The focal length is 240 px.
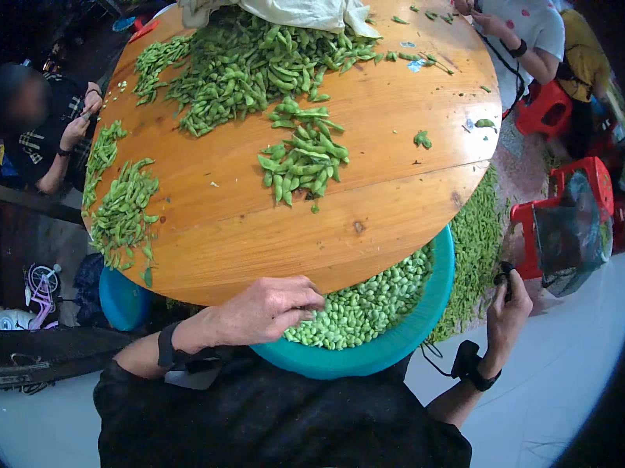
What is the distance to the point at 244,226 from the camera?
13.50 inches

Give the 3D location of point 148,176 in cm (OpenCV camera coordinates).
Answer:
(-31.9, -11.1, 38.0)

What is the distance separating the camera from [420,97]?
1.095 feet

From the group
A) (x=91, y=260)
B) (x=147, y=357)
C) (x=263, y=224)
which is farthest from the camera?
(x=91, y=260)

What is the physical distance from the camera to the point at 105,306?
0.929 m

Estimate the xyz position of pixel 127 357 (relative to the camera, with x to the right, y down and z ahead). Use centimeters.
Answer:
(-23.9, 17.5, 21.8)

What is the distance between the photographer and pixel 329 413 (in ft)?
0.729

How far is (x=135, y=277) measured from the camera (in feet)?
1.165

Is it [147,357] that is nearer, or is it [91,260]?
[147,357]

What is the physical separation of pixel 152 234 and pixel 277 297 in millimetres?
288

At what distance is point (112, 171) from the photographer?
40.7 cm

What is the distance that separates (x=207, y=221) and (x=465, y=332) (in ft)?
4.091

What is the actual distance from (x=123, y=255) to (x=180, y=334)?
0.268m

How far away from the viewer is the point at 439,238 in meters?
0.383

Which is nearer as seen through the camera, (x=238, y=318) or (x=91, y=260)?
(x=238, y=318)

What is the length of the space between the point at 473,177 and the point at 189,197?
18.47 inches

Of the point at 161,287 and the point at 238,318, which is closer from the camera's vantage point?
the point at 238,318

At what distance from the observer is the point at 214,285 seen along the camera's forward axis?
0.338m

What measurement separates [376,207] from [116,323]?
144.4 centimetres

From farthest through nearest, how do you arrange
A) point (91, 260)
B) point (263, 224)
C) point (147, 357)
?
point (91, 260)
point (263, 224)
point (147, 357)

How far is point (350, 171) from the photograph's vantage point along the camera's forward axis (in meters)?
0.334

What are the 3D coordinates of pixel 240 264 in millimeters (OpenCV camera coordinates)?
(-104, 45, 337)

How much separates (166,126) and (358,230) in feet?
1.424
